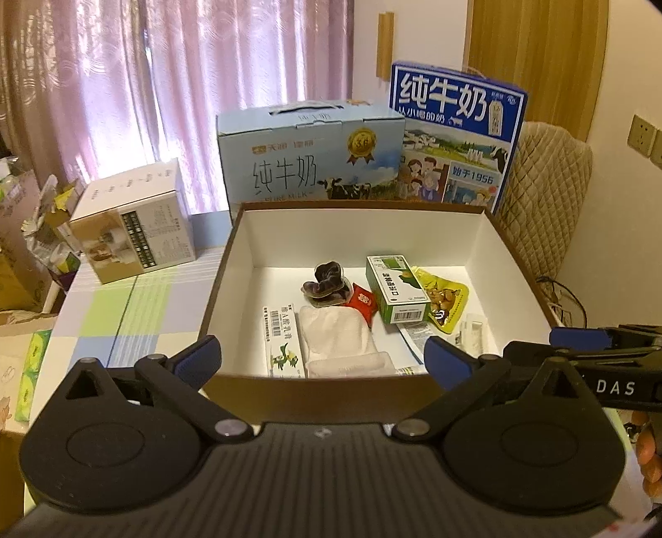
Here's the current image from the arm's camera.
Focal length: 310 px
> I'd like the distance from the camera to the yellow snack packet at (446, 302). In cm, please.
40 cm
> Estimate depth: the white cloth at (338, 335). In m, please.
0.33 m
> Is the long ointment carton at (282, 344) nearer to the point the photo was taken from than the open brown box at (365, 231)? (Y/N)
Y
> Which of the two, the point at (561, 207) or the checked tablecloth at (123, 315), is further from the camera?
The point at (561, 207)
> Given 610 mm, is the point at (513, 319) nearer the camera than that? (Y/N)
Y
